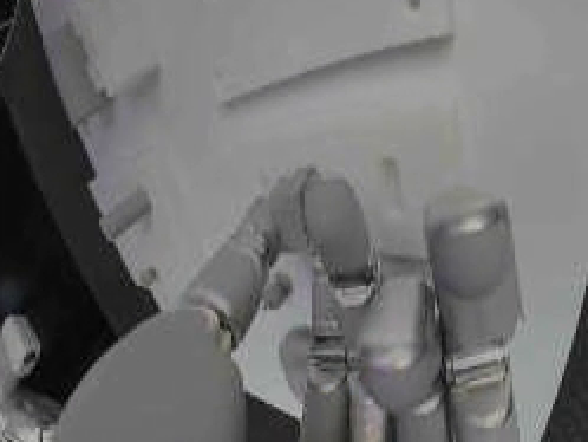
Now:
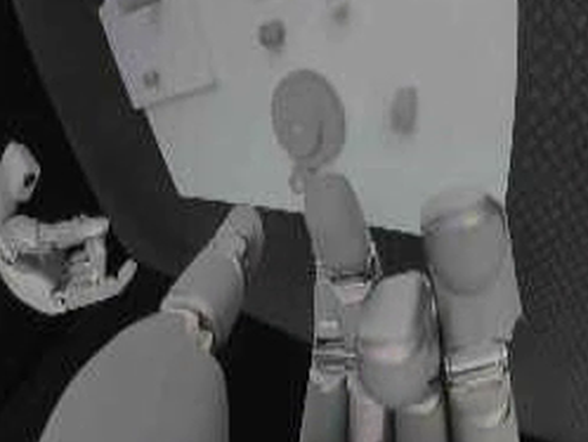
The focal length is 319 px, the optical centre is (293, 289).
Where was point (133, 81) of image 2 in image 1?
[133, 269]
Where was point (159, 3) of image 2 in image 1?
[149, 216]
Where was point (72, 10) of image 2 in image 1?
[65, 157]
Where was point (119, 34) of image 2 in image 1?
[112, 217]
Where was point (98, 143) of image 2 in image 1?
[103, 279]
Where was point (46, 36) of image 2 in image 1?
[44, 165]
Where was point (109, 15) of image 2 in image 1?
[100, 194]
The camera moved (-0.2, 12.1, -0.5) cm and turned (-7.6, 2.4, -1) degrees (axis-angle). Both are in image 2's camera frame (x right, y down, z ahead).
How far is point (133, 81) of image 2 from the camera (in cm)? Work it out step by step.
In image 1: (133, 269)
Lens distortion: too large to triangulate
Estimated depth ≈ 29.8 cm
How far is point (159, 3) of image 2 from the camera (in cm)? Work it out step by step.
In image 1: (149, 216)
Lens distortion: too large to triangulate
Estimated depth ≈ 22.0 cm
